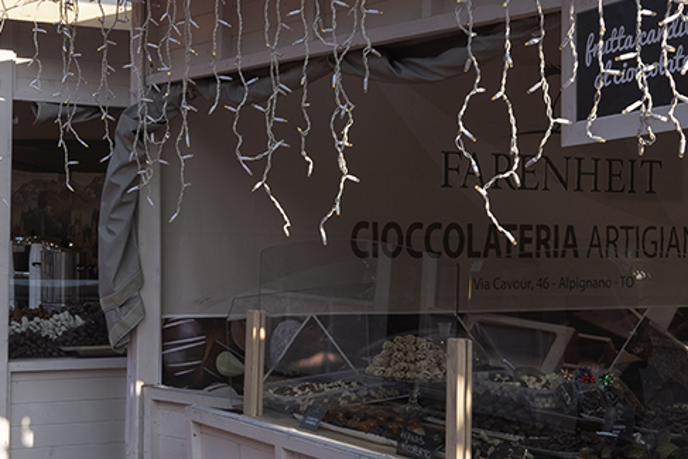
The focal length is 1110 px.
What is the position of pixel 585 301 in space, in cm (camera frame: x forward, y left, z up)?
(759, -161, -49)

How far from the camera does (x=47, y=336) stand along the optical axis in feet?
20.9

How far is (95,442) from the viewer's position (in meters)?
6.40

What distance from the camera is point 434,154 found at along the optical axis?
7.21m

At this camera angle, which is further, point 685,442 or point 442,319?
point 442,319

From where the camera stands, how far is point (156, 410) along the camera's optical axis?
17.7ft

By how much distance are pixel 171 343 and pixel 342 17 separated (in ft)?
6.84

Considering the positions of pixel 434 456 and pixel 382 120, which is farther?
pixel 382 120

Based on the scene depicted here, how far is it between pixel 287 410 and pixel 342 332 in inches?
18.2

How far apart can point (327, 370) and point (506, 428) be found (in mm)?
1119

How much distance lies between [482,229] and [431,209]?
0.49 meters

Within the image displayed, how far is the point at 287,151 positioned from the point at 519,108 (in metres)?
1.74

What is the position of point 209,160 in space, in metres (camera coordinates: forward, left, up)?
(5.72, 0.69, 0.36)

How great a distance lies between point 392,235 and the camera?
697 centimetres

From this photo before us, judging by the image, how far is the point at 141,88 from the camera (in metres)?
5.53

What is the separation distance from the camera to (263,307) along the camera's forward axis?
16.4 ft

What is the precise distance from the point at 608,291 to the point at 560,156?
3.43 feet

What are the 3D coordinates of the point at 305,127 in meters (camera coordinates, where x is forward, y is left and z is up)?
(5.89, 0.20, 0.53)

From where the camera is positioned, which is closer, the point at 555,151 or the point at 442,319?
the point at 442,319

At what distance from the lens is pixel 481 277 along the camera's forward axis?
7.53 metres

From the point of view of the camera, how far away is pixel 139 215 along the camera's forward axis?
551 centimetres

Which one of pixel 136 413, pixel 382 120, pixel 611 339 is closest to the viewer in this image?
pixel 611 339

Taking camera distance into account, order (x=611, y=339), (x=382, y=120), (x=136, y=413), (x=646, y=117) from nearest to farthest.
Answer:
(x=646, y=117) < (x=611, y=339) < (x=136, y=413) < (x=382, y=120)
